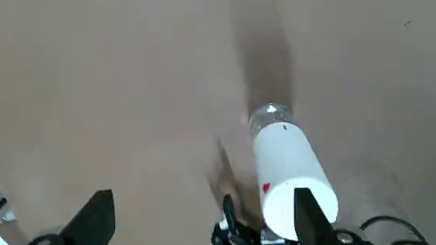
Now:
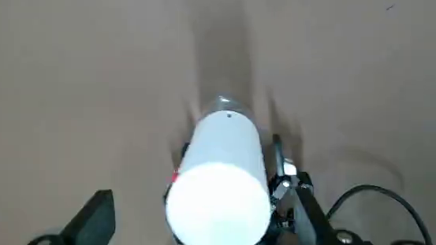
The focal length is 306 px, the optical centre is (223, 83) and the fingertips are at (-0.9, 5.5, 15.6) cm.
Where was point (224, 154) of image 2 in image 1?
[300, 169]
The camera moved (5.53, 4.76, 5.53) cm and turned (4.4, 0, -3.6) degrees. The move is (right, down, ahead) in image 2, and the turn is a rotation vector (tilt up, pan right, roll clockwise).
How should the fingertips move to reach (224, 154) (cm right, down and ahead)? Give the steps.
Same point in image 1: (300, 169)
Lens distortion: small
Without the rotation = (300, 169) rotated by (-4.4, 0, 3.6) degrees = (296, 200)
Disparity in x = 296 − 224 = 72 px
Pixels from centre = 296 − 223 = 73 px
Depth = (focal length × move right − pixels from centre × move ahead) / disparity = (306 × 5.53 − 73 × 5.53) / 72 = (1692.18 − 403.69) / 72 = 1288.49 / 72 = 17.9 cm
Right of the camera = (x − centre x) × depth / focal length = (224 − 223) × 17.9 / 306 = 0.1 cm
Down from the camera = (y − centre y) × depth / focal length = (154 − 83) × 17.9 / 306 = 4.2 cm
From the fingertips = (right, down, depth) − fingertips = (0.1, 4.2, 17.9) − (-0.9, 5.5, 15.6) = (1.0, -1.3, 2.3) cm
Would the fingertips close on that exact spot? no
